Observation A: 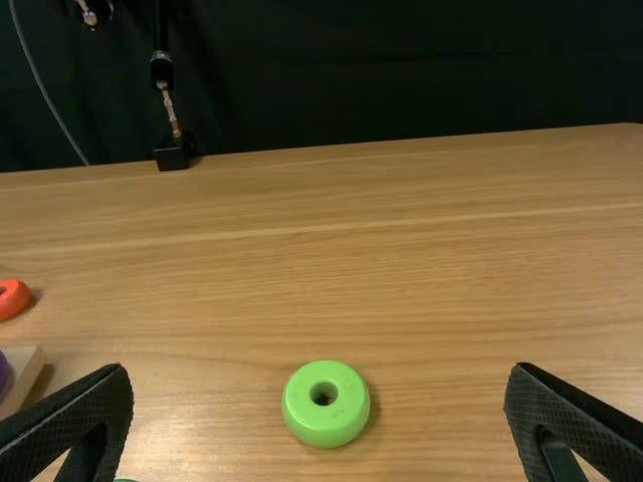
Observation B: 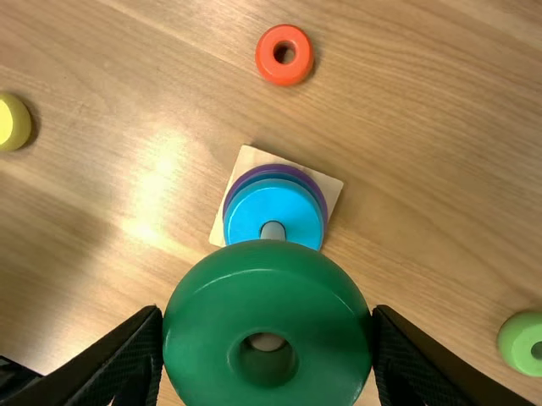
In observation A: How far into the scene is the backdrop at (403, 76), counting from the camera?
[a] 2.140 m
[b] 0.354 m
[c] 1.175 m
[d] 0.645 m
[d]

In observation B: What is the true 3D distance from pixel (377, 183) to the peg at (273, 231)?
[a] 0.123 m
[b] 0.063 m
[a]

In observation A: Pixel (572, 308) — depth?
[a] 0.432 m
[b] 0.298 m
[b]

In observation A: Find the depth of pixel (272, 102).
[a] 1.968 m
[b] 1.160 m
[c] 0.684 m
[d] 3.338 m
[c]

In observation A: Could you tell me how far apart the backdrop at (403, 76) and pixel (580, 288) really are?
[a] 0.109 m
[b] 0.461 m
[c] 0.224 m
[b]

